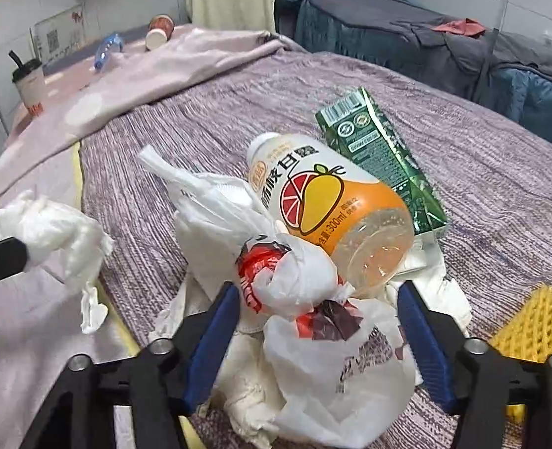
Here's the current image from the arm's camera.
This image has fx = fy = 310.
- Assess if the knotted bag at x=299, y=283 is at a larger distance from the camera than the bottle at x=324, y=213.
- No
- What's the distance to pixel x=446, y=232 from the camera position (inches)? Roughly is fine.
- Around 8 inches
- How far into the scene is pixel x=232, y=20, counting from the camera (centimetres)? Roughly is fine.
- Around 121 centimetres
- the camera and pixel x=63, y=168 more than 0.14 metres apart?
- Yes
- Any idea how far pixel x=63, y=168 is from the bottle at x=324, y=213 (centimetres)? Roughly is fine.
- Around 38 centimetres
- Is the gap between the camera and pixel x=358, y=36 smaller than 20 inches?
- No
